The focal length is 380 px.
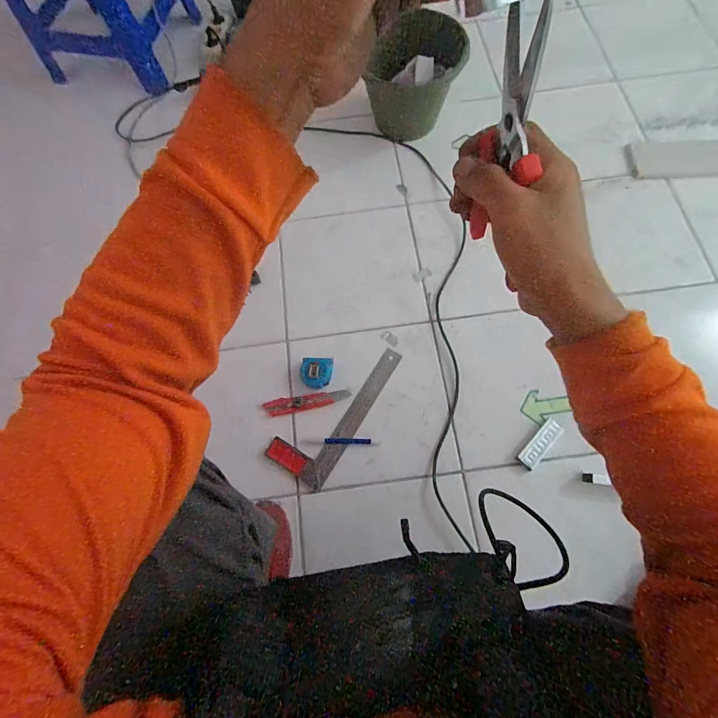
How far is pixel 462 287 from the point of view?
783 millimetres

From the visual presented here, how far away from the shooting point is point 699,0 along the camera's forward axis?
1008mm

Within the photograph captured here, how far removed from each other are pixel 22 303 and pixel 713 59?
1.545 m

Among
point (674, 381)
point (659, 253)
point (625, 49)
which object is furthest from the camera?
point (625, 49)

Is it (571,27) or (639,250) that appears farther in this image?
(571,27)

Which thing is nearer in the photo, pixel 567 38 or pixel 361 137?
pixel 361 137

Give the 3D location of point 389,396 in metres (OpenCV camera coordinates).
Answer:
(0.060, 0.072, 0.723)

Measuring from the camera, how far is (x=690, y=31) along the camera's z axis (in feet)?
3.279

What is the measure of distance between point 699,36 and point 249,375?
4.785ft

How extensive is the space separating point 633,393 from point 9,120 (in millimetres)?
447

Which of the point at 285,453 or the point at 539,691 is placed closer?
the point at 539,691

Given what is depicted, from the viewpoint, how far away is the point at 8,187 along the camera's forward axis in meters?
0.268

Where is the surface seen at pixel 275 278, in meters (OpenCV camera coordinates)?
(-0.179, -0.172, 0.809)

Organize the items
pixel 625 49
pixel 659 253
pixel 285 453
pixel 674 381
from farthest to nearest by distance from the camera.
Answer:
pixel 625 49 → pixel 659 253 → pixel 285 453 → pixel 674 381

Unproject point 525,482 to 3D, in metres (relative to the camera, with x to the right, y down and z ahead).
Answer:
(0.294, 0.217, 0.657)

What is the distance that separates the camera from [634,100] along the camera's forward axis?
0.988 m

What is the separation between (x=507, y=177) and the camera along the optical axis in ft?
0.780

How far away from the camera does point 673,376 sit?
0.229m

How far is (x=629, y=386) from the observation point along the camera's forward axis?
232 mm

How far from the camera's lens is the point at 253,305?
2.563 ft

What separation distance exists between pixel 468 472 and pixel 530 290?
50.0 centimetres

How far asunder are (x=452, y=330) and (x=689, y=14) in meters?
1.153

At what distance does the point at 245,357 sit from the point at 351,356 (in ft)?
0.681
